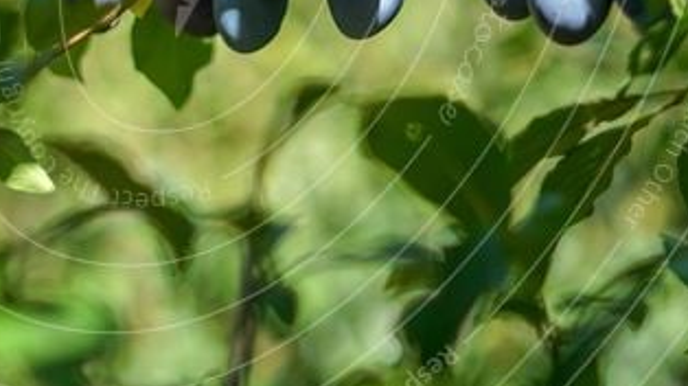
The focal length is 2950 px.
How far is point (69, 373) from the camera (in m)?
0.786
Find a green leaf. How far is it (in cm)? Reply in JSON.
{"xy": [443, 156], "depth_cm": 82.1}
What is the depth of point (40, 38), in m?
0.824
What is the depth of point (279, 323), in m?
0.908
